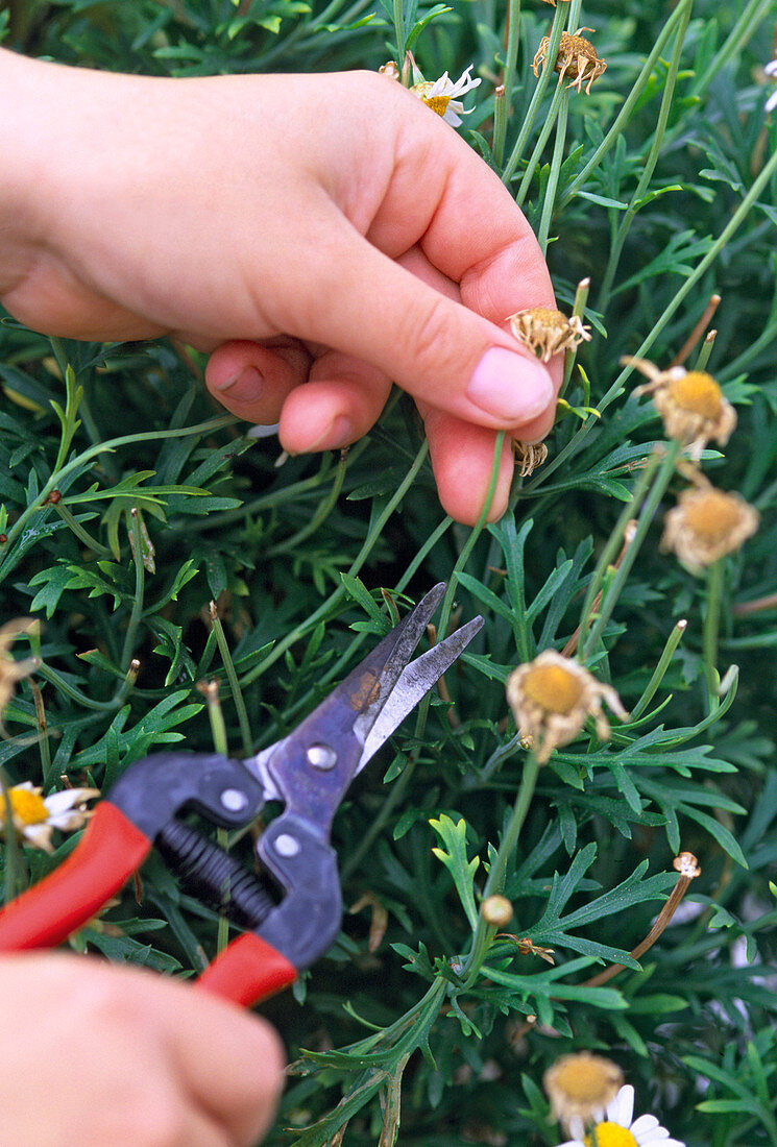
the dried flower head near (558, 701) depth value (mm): 234
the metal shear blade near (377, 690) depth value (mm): 293
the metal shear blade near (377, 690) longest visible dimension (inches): 2.6
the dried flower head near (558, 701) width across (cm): 2.4
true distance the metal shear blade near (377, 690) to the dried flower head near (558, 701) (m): 0.068
